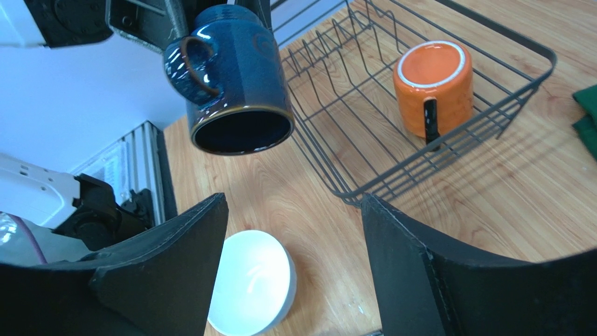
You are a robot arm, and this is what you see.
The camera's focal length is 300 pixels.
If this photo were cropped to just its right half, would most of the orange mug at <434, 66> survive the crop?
Yes
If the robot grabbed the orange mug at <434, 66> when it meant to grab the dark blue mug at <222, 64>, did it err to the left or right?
Right
